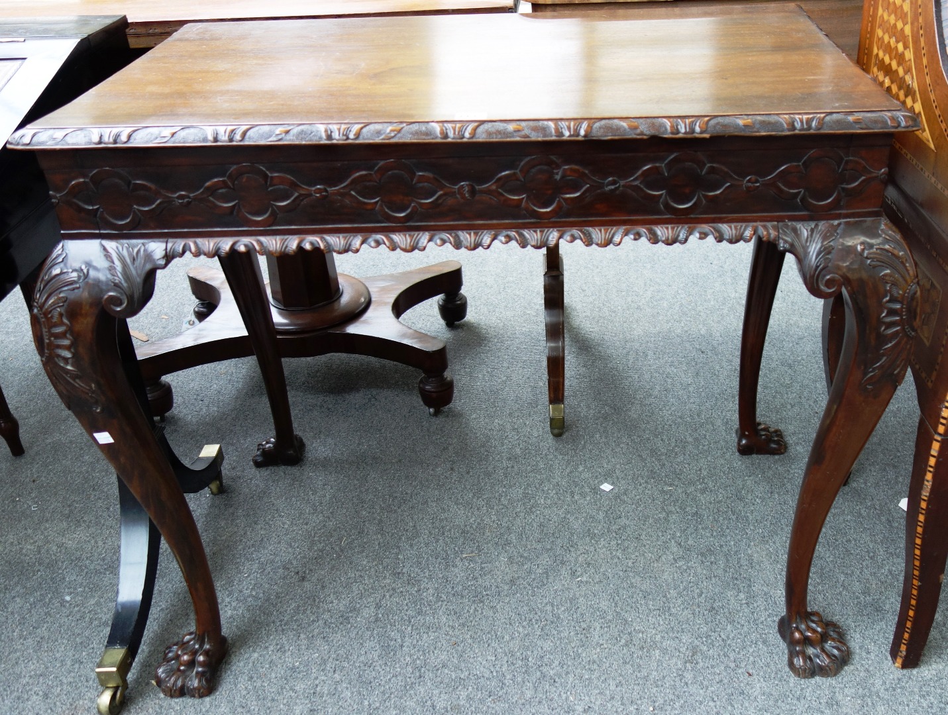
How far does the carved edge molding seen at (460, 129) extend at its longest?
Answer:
Physically, the carved edge molding seen at (460, 129) is about 0.89 m in length.
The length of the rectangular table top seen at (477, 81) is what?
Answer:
The physical length of the rectangular table top seen at (477, 81) comes to roughly 0.95 m.
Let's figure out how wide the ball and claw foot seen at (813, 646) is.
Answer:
The ball and claw foot seen at (813, 646) measures 0.10 m across.
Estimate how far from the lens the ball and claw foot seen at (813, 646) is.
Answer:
The ball and claw foot seen at (813, 646) has a depth from the camera of 1.56 m.
